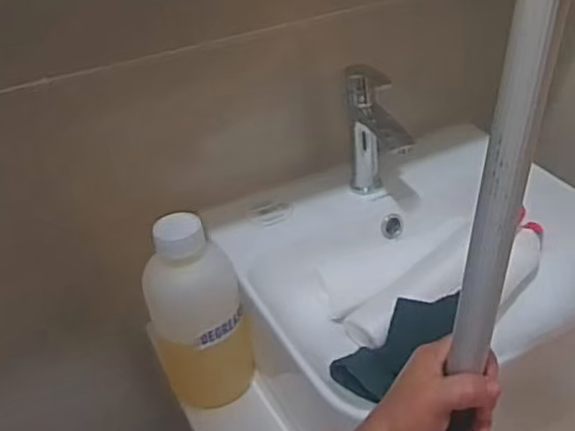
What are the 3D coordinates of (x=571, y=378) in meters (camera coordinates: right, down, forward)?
(0.287, 0.165, 0.657)

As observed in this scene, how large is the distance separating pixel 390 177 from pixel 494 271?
0.494 m

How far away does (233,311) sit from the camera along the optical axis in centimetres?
72.5

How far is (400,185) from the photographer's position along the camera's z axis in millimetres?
868

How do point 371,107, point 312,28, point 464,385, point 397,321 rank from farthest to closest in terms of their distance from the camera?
1. point 312,28
2. point 371,107
3. point 397,321
4. point 464,385

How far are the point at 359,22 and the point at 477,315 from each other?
1.973 feet

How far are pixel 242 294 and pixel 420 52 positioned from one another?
16.93 inches

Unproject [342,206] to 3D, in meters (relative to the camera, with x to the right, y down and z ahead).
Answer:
(0.070, -0.012, 0.852)

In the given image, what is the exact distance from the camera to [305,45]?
92.3cm

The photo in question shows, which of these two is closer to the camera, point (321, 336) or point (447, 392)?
point (447, 392)

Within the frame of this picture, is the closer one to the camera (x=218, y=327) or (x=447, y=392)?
(x=447, y=392)

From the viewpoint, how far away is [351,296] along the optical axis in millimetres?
782

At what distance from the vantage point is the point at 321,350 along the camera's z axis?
0.746 meters

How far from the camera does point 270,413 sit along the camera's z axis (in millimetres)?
750

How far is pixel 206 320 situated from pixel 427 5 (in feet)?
1.672

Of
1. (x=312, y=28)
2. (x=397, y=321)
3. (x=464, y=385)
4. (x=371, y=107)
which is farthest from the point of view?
(x=312, y=28)

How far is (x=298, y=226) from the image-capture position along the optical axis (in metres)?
0.828

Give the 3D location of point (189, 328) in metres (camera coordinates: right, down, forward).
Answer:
(-0.100, 0.116, 0.706)

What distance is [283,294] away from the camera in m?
0.769

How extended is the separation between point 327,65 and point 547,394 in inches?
20.51

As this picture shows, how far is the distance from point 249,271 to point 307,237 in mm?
101

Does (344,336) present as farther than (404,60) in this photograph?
No

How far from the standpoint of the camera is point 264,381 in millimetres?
787
